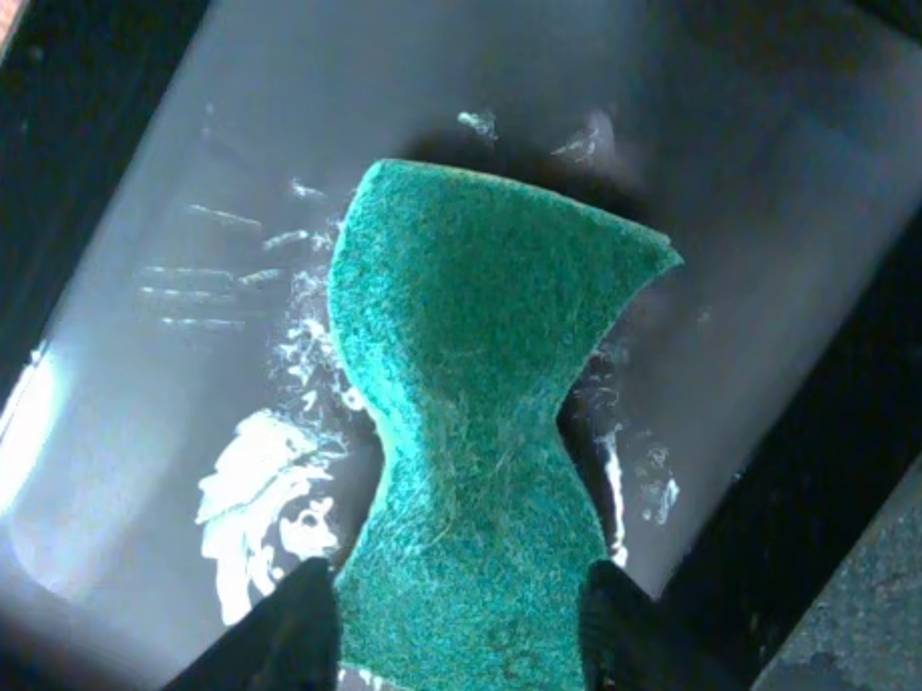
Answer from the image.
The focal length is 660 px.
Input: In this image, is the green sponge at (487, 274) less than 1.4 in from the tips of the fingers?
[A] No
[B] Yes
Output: A
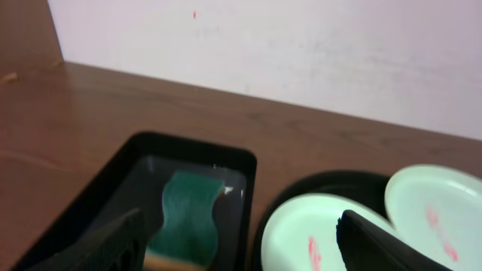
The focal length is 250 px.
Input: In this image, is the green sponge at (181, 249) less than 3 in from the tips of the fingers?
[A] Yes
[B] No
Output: B
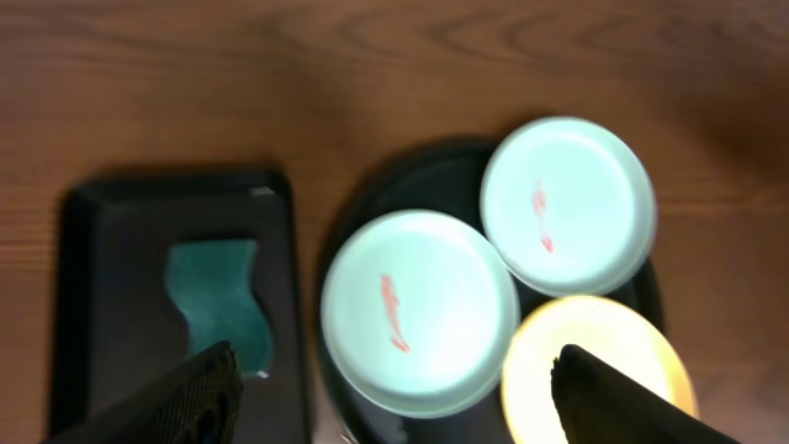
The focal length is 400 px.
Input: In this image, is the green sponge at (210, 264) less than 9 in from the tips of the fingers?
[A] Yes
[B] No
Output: B
